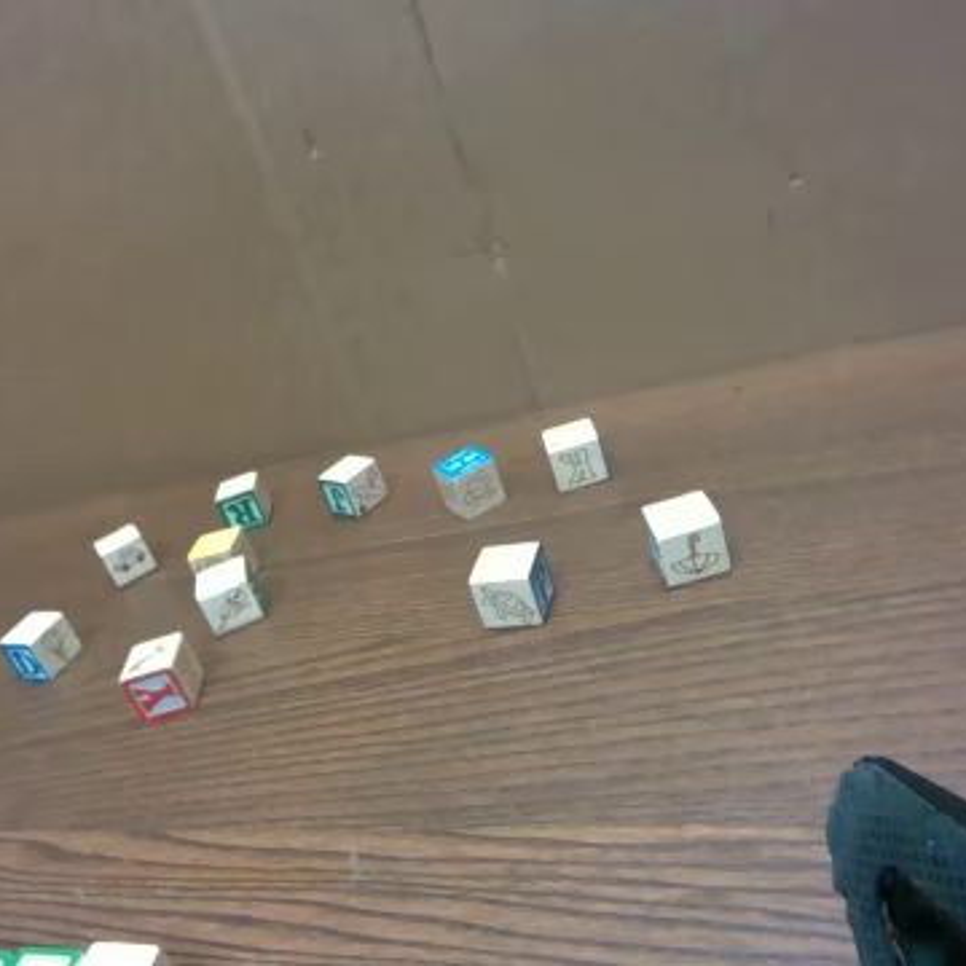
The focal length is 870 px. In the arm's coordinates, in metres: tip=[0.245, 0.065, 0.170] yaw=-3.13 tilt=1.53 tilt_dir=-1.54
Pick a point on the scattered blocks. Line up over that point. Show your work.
Scattered blocks: at (505, 583)
Spot straight below the gripper: below the picture
Offset right in the picture ~ -0.013 m
Offset up in the picture ~ 0.273 m
Picture right, in the arm's axes = (cos(yaw), sin(yaw)) = (cos(-3.13), sin(-3.13)) = (-1.000, -0.012)
Picture up, in the arm's axes = (-sin(yaw), cos(yaw)) = (0.012, -1.000)
Move = offset right * picture right + offset up * picture up = -0.013 * (-1.000, -0.012) + 0.273 * (0.012, -1.000) = (0.016, -0.273) m
Target = tip + move = (0.245, 0.065) + (0.016, -0.273) = (0.261, -0.208) m
Length of the move = sqrt(0.016**2 + (-0.273)**2) = 0.273 m
Already lined up (within 0.02 m)? 0.273 >= 0.02, so no
